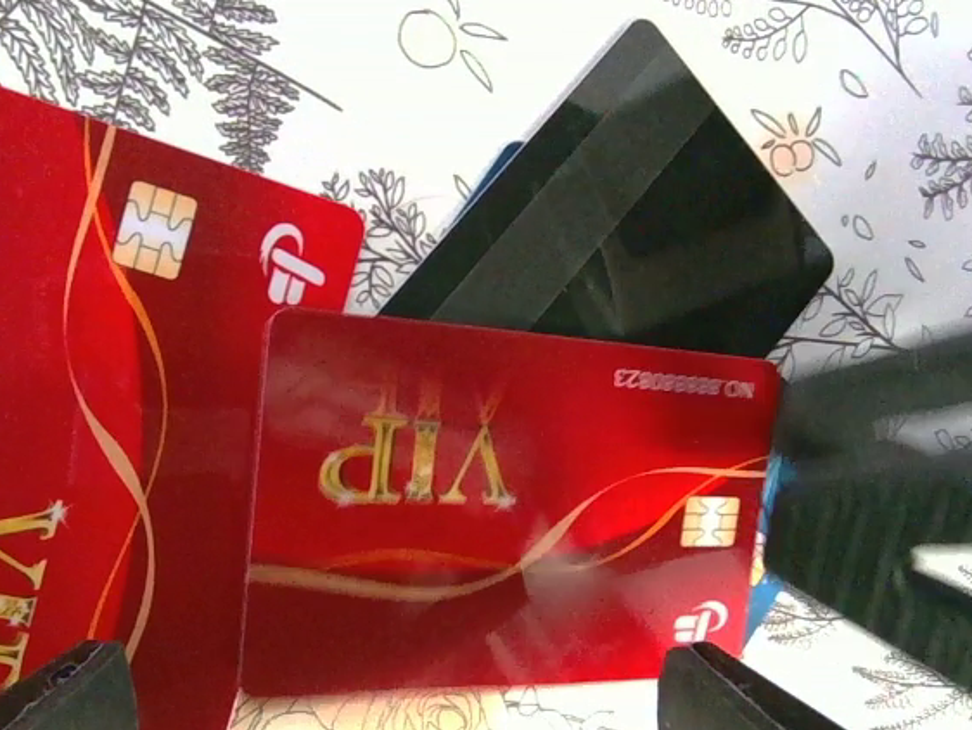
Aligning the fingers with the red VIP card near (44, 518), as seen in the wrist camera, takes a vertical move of 0.018 m up.
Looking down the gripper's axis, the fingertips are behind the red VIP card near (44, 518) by 0.009 m.
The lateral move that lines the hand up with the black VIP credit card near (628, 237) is 0.035 m right.
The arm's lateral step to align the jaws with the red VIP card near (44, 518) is 0.046 m left.
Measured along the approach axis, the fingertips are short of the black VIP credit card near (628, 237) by 0.044 m.
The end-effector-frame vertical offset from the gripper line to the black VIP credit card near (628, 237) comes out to 0.047 m up.
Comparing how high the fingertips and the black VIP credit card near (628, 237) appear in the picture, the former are lower.
